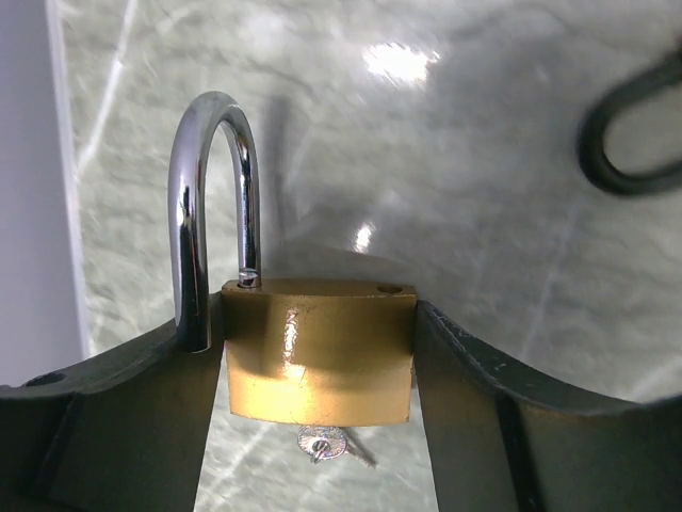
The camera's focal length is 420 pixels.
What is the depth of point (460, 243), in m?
0.140
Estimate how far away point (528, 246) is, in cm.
13.4
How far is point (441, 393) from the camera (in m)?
0.106
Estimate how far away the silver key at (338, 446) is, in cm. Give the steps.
Actual size ≈ 3.0 cm
Edge pixels: (298, 443), (364, 448)
Apparent size = sqrt((364 - 298)^2 + (448 - 443)^2) = 66 px
Depth = focal length * actual size / apparent size = 420 * 3.0 / 66 = 19.1 cm
